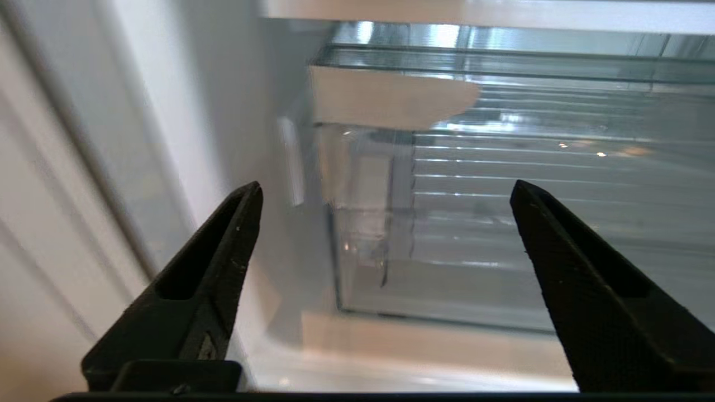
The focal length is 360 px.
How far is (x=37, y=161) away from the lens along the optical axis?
0.583 feet

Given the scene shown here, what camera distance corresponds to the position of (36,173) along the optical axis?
182mm

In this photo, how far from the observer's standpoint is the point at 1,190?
0.19 metres
